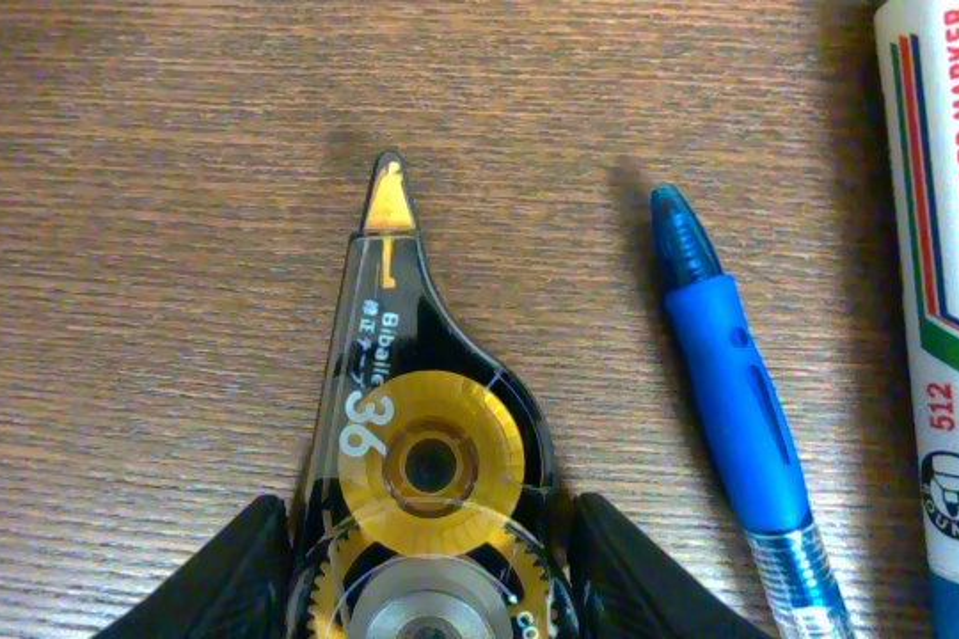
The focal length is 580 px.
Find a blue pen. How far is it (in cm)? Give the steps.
Position in the image: (739, 409)
Endpoints: (702, 432), (780, 404)
Size in the image = sqrt((780 - 702)**2 + (432 - 404)**2) = 83 px
True size ~ 1.2 cm
Distance from the camera = focal length * true size / size in the image = 580 * 1.2 / 83 = 8.4 cm
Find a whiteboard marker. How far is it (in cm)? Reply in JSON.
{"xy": [951, 265], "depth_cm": 8.7}
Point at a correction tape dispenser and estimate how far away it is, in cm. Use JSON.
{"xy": [398, 382], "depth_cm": 8.5}
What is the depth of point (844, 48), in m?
0.102
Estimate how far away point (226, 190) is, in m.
0.106
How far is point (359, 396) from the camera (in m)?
0.085
